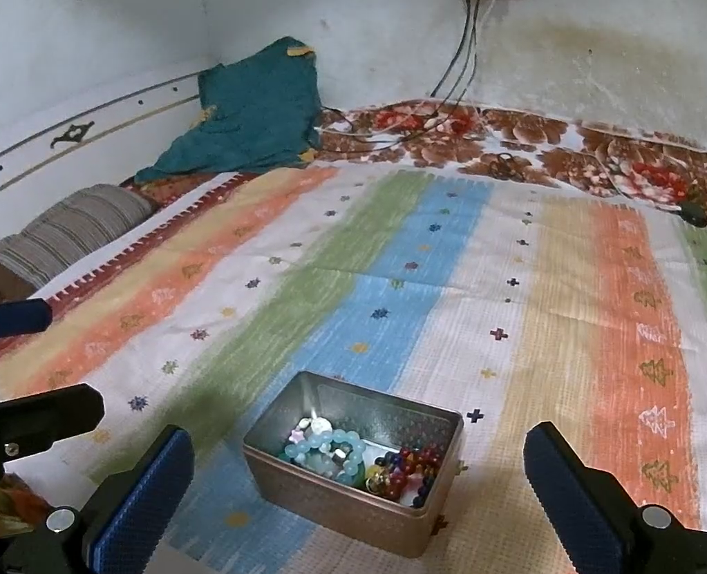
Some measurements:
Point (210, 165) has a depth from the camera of 39.6 inches.
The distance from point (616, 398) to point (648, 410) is 1.5 inches.
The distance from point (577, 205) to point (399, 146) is 18.3 inches.
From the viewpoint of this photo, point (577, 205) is 28.0 inches away.
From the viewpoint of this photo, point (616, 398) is 14.0 inches away.
